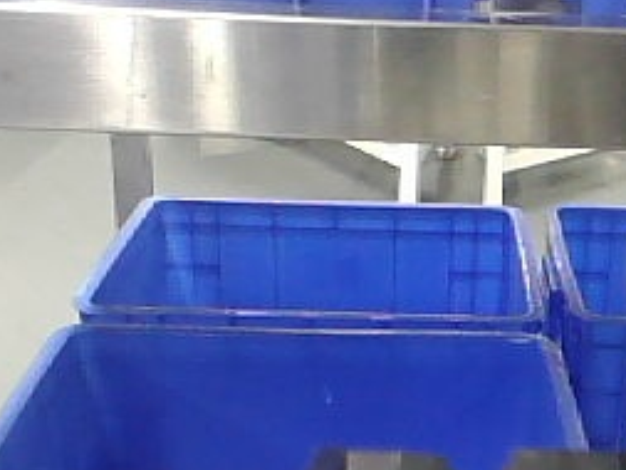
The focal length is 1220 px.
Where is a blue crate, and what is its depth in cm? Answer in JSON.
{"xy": [196, 263], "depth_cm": 136.5}
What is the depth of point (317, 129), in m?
0.592
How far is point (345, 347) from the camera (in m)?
1.065
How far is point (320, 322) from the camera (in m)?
1.082
